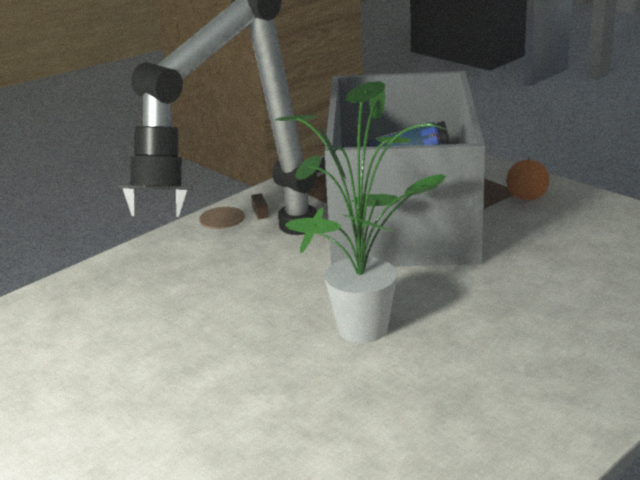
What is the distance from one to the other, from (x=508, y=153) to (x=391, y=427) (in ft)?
9.237

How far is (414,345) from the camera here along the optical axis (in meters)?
1.500

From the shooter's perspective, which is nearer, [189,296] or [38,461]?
[38,461]

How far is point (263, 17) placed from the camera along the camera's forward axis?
1.603 m

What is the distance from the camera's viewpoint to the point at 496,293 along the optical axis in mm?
1620

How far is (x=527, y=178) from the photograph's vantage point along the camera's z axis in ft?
6.127

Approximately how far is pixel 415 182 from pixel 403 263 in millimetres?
182

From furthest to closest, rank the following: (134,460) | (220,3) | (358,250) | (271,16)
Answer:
1. (220,3)
2. (271,16)
3. (358,250)
4. (134,460)

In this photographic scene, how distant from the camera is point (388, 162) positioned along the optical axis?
1.623 m

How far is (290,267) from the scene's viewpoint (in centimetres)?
173.3

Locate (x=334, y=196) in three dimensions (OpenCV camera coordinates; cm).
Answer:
(2.4, -7.3, 165.7)

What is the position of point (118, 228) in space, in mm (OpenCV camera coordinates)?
(-731, -42, 3588)

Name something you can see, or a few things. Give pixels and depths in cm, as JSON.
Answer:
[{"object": "coaster", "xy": [221, 217], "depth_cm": 191.3}]

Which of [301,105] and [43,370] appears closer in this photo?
[43,370]

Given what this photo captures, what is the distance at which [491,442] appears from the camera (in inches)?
50.91

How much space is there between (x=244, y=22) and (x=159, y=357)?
55.4 cm

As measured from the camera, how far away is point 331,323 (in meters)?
1.567

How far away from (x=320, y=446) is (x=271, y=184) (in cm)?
84.3
